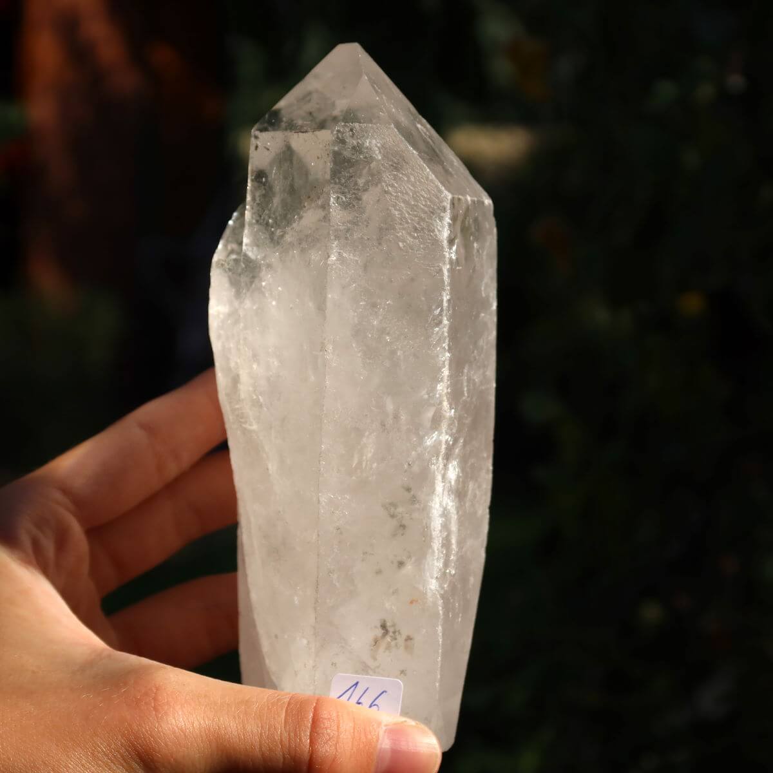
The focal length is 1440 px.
Q1. Which would need a longer box to fit in, the clear crystal at (355,390) or the white label sticker at (368,692)?
A1. The clear crystal.

Q2. open gripper how much for the clear crystal at (355,390)?
A2. About 58 millimeters.

